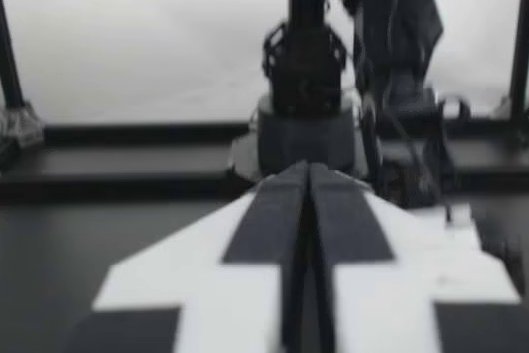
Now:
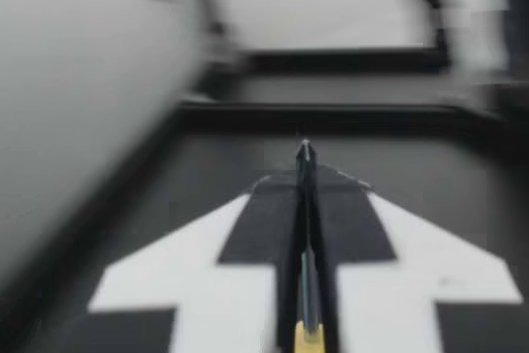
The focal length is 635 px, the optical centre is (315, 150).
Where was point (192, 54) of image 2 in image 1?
out of view
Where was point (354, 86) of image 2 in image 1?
[146, 157]
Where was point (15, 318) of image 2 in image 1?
out of view
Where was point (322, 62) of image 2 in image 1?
[116, 135]
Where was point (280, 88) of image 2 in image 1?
[75, 160]
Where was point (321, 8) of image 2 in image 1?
[115, 86]
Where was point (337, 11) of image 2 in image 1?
[131, 89]
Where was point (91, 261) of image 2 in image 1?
out of view
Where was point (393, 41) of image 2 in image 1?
[183, 116]
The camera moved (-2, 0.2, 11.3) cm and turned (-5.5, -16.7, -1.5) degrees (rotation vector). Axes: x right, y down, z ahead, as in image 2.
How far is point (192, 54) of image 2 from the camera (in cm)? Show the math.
Match in image 1: out of view, so can't triangulate
Depth by eye ≈ 80.9 cm
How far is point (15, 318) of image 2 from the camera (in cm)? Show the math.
Match in image 1: out of view, so can't triangulate
Depth by eye ≈ 46.6 cm
